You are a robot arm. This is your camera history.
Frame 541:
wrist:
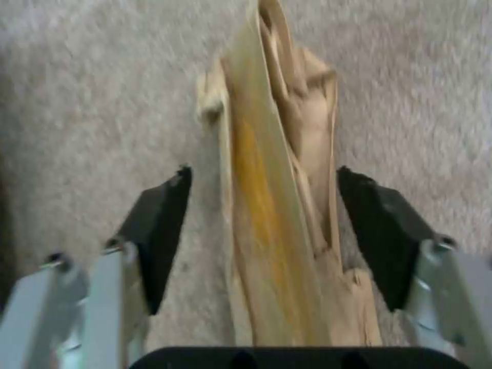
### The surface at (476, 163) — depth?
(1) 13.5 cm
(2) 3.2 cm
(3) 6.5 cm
1

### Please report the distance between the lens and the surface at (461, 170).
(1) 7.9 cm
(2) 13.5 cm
2

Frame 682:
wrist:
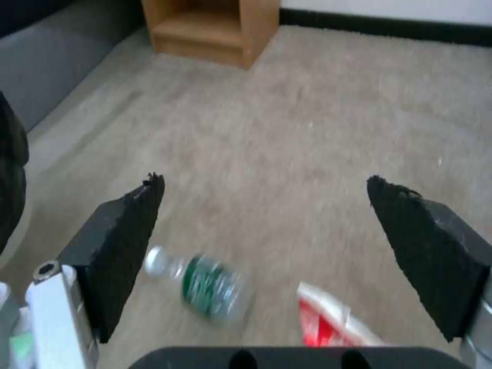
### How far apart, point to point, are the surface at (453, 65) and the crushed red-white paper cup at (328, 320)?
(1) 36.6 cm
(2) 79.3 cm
2

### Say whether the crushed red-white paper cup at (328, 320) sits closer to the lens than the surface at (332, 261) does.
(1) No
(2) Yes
2

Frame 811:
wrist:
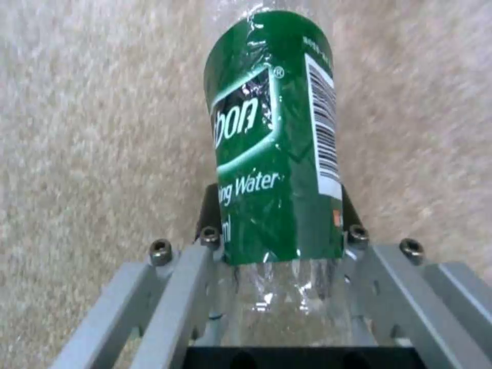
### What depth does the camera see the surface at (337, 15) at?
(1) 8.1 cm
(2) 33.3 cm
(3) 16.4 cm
3

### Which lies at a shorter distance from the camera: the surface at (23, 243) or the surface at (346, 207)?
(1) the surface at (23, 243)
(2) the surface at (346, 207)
2

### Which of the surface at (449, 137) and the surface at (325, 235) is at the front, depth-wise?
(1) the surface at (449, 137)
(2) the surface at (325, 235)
2

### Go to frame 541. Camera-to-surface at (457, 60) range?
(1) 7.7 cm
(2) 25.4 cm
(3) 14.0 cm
3

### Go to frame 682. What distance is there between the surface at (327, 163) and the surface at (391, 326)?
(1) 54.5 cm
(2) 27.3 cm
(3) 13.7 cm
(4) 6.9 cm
2

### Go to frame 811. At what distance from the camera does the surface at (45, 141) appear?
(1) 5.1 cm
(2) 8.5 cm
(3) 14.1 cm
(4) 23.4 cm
3

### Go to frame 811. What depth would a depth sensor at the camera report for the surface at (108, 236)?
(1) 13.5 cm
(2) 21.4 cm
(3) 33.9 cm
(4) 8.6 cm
1

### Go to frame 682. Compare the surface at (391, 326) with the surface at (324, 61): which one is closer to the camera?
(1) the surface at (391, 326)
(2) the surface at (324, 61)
1

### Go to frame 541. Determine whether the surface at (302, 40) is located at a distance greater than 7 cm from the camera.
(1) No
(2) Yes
2

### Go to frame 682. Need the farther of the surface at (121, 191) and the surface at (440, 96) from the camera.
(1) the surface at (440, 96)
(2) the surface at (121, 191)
1

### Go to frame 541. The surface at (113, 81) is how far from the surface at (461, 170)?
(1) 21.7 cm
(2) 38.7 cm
1

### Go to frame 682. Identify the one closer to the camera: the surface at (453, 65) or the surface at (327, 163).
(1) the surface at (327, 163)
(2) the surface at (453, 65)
1

